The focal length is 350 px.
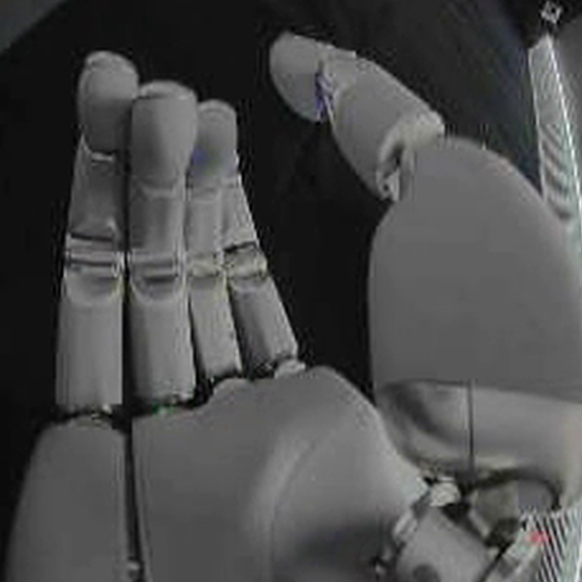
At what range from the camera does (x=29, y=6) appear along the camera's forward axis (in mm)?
164

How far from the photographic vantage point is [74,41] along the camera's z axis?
0.698 ft

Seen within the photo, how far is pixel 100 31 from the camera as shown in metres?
0.23

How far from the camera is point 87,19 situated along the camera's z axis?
21.9cm
